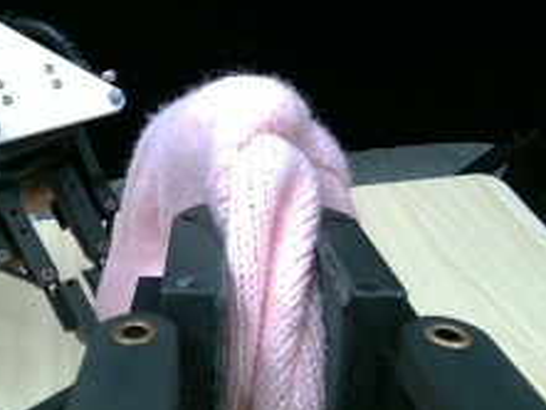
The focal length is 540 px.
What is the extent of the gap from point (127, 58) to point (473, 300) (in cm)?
79.9

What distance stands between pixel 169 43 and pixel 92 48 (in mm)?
148

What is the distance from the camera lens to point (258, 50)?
1105 mm

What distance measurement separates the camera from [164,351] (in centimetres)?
6.6

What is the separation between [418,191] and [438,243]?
0.079 m

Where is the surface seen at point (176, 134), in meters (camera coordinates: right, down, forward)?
(-0.022, -0.016, 0.123)

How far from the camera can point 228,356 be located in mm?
86

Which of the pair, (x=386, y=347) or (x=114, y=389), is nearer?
(x=114, y=389)

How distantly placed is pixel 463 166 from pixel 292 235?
153.5 centimetres

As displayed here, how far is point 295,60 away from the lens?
3.764 feet

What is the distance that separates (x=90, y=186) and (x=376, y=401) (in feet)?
0.727

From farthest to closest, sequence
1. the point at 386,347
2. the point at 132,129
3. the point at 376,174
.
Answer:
the point at 376,174, the point at 132,129, the point at 386,347

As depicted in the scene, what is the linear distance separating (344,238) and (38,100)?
15.9 cm

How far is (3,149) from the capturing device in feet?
0.752

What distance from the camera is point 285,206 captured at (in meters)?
0.096

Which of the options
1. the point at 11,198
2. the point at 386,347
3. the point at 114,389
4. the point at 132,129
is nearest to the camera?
the point at 114,389

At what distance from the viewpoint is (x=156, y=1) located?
3.203 feet

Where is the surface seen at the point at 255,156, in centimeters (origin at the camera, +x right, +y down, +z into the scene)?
(-0.3, -0.9, 9.8)

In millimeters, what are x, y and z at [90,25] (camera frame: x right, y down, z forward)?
(-340, -334, 966)

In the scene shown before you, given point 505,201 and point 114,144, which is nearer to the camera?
point 505,201

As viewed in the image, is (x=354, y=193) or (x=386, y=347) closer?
(x=386, y=347)

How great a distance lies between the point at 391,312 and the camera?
0.079 m

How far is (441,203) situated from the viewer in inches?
22.97
